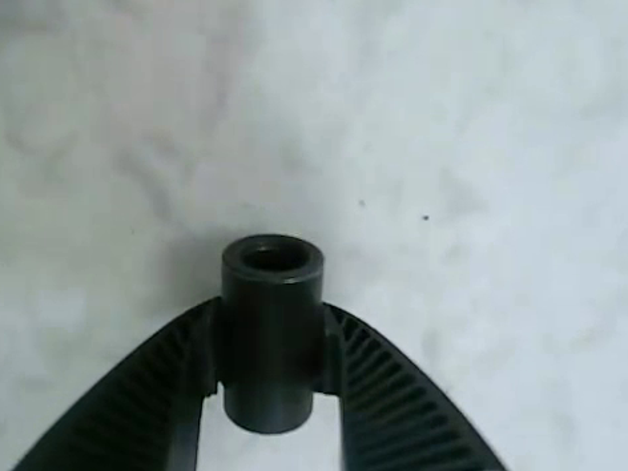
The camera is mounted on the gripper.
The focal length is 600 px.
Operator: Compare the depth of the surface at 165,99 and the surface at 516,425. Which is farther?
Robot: The surface at 516,425, by depth.
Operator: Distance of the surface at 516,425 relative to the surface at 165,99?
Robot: roughly 4.1 in
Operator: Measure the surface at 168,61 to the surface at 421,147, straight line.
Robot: The distance is about 2.0 in.
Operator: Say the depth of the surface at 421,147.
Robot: It's about 4.7 in away.
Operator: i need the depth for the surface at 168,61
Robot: It's roughly 4.4 in from the lens.
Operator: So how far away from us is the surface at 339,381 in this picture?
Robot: The surface at 339,381 sits about 4.1 in away.
